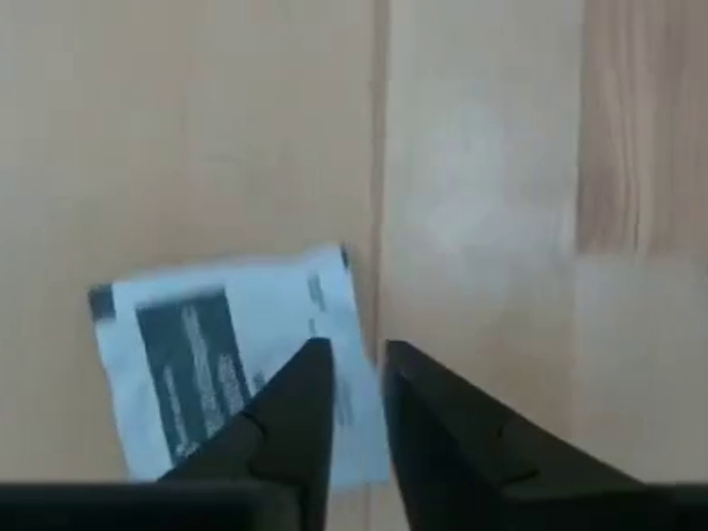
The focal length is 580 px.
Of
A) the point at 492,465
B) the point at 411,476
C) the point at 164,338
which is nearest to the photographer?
the point at 492,465

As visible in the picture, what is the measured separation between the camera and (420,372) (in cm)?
9.1

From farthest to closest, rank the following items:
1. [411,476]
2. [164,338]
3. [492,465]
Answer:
[164,338], [411,476], [492,465]

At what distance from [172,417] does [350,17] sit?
9.3cm

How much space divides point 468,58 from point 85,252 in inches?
3.67

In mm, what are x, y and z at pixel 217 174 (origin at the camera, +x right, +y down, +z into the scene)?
(-30, -20, 123)

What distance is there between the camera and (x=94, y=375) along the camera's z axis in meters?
0.120

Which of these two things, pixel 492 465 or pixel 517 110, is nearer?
pixel 492 465

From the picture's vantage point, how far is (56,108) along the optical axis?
0.120 m

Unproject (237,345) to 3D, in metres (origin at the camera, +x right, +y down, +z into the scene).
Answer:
(-0.024, 0.016, 0.119)

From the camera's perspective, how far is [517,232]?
12.9 cm

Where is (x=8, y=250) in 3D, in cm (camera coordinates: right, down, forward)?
(-7.5, -0.3, 11.9)

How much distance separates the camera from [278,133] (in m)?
0.125

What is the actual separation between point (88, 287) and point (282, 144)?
52 mm

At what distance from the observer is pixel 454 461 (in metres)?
0.071

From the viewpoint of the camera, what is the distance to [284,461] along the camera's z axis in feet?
0.203

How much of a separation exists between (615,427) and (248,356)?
0.265 feet

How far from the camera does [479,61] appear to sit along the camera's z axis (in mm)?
129

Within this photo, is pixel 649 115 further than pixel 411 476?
Yes

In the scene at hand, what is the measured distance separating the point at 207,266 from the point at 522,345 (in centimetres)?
7.0

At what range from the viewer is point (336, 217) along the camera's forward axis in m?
0.126

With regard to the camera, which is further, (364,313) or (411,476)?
(364,313)
